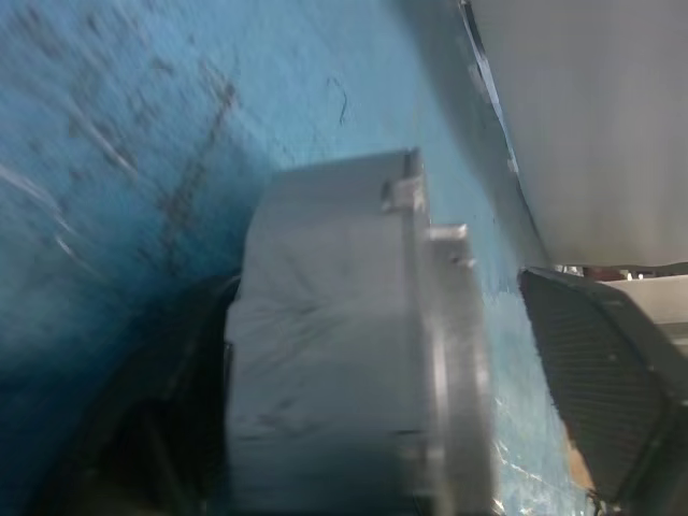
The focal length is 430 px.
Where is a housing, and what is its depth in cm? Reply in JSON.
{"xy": [344, 355], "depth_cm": 6.1}
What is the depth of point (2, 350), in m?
0.065
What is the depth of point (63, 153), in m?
0.075
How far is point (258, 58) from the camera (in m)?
0.121
